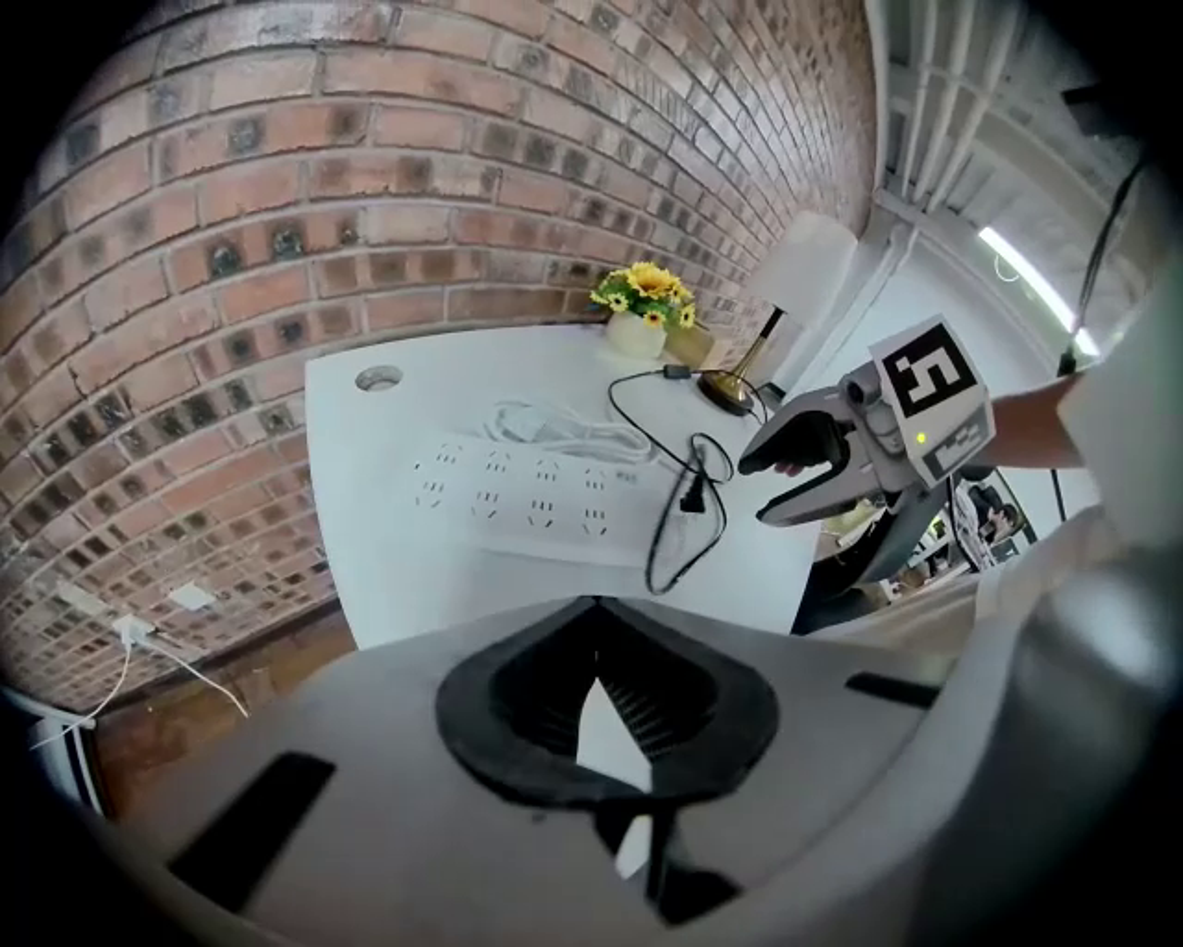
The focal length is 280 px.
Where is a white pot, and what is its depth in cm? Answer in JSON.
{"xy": [638, 341], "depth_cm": 52.0}
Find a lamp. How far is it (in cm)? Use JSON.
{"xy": [799, 278], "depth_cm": 33.6}
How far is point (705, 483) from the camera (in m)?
0.34
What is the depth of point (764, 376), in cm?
281.0
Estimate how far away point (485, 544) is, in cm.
20.4
